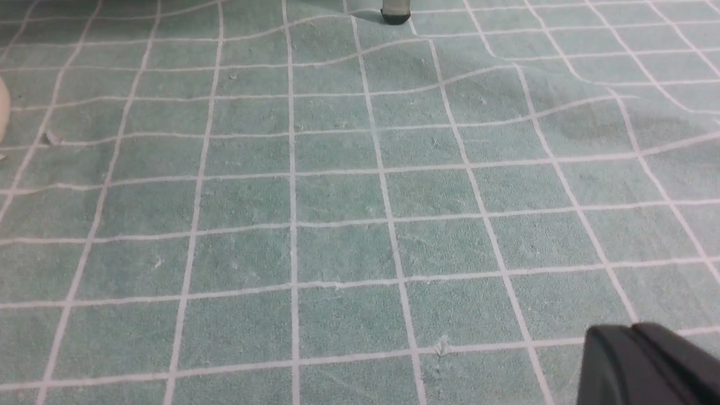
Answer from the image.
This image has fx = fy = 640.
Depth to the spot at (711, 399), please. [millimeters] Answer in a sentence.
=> Along the camera's viewing axis, the spot at (711, 399) is 81 mm out.
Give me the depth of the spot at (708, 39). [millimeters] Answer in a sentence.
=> The spot at (708, 39) has a depth from the camera of 463 mm.
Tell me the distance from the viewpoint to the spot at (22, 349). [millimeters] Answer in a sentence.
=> Seen from the camera, the spot at (22, 349) lies at a depth of 264 mm.
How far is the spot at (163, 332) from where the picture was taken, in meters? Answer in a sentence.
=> Seen from the camera, the spot at (163, 332) lies at a depth of 0.270 m.
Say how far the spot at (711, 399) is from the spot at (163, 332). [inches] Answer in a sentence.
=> The spot at (163, 332) lies at a distance from the spot at (711, 399) of about 9.1 in.
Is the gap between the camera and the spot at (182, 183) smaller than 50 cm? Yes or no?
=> yes
